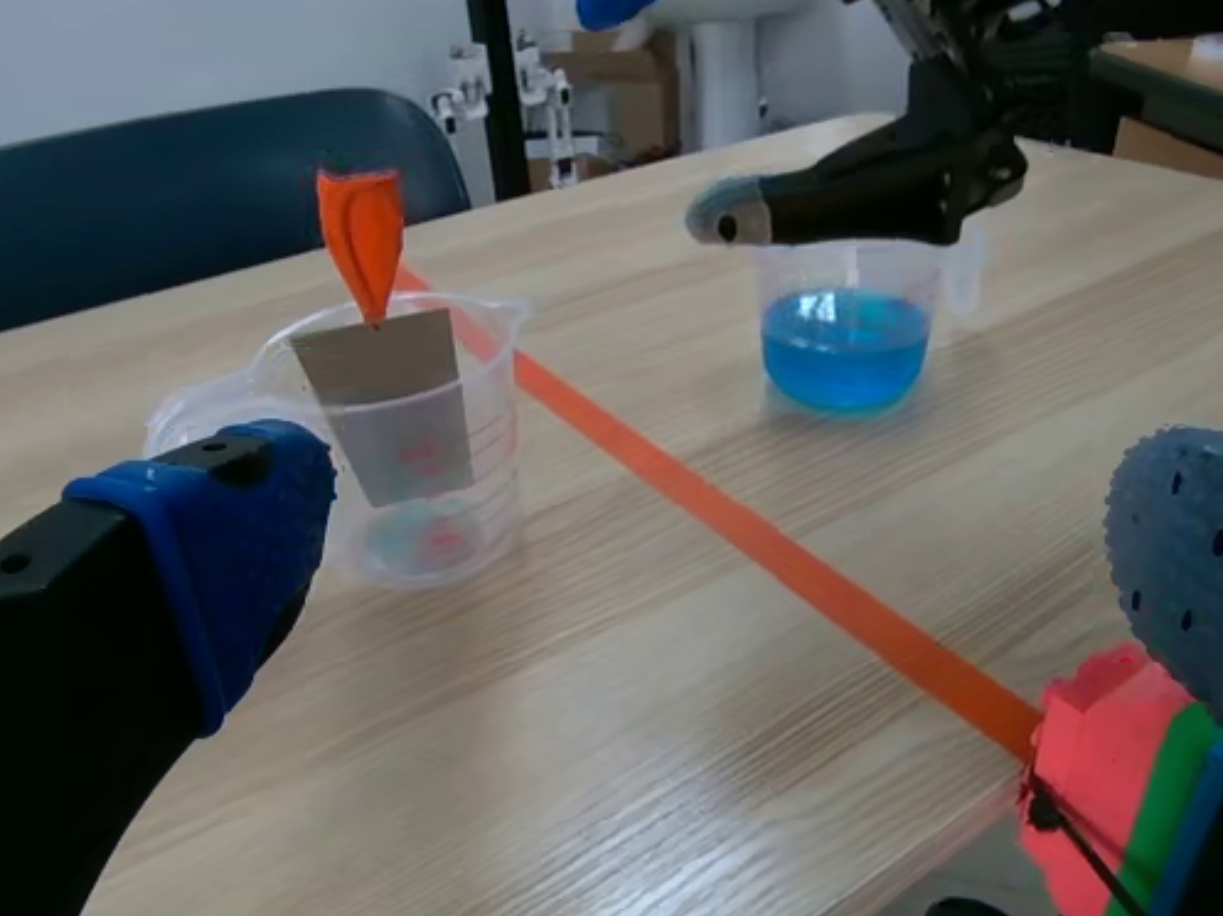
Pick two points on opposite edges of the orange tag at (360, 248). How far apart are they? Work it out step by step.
Physical span ≈ 1.6 cm
Edge pixels: (327, 249), (399, 247)
Span in pixels = √((399 − 327)² + (249 − 247)²) = 72 px
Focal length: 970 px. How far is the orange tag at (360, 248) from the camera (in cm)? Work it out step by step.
Distance from the camera = focal length × physical span ÷ span in pixels = 970 × 1.6 ÷ 72 = 21.6 cm
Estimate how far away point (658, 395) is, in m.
0.481
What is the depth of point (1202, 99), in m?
0.888
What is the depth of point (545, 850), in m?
0.263
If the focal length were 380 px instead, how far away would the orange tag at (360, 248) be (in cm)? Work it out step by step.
Distance from the camera = focal length × physical span ÷ span in pixels = 380 × 1.6 ÷ 72 = 8.4 cm
